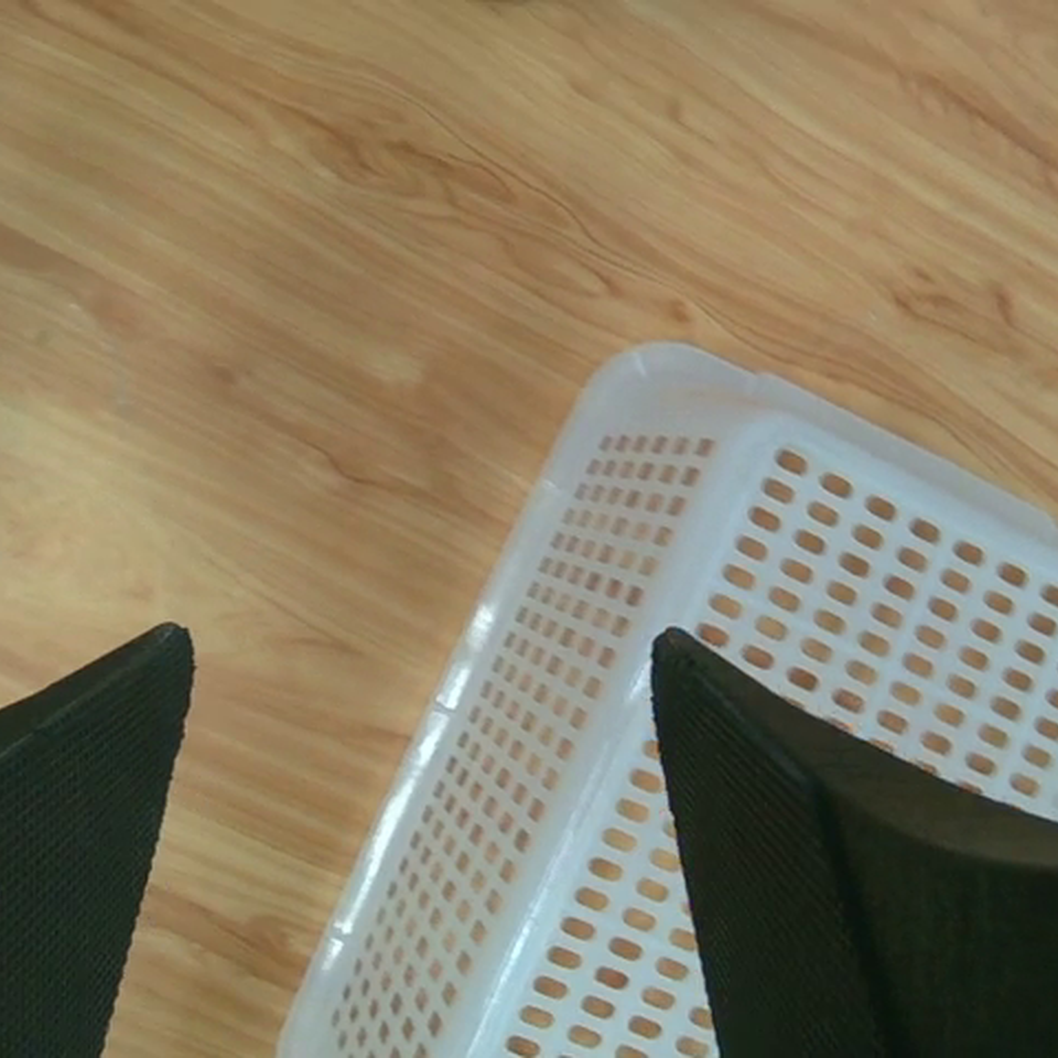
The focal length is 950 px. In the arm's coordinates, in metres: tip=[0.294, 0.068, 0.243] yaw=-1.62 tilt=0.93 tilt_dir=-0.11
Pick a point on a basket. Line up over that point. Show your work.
Basket: at (741, 519)
Spot straight below the gripper: (391, 607)
Error right in the picture ≈ 0.102 m
Error up in the picture ≈ 0.029 m
Picture right, in the arm's axes = (cos(yaw), sin(yaw)) = (cos(-1.62), sin(-1.62)) = (-0.049, -0.999)
Picture up, in the arm's axes = (-sin(yaw), cos(yaw)) = (0.999, -0.049)
Move = error right × picture right + error up × picture up = 0.102 × (-0.049, -0.999) + 0.029 × (0.999, -0.049) = (0.024, -0.103) m
New position = tip + move = (0.294, 0.068) + (0.024, -0.103) = (0.318, -0.035) m
Distance to move = √(0.024² + (-0.103)²) = 0.106 m
Lined up to begin with (within 0.02 m)? 0.106 ≥ 0.02, so no
